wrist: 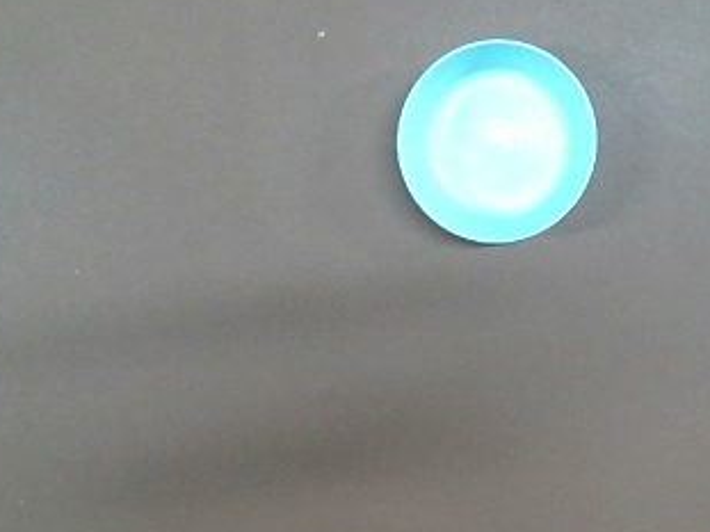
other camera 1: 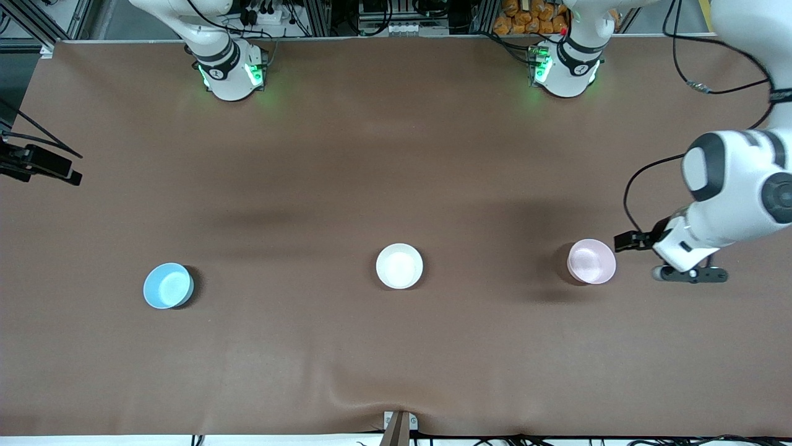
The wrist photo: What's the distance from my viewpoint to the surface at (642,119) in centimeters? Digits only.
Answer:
56.0
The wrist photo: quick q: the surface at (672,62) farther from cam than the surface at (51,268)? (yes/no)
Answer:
no
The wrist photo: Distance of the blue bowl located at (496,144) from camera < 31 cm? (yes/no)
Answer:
no
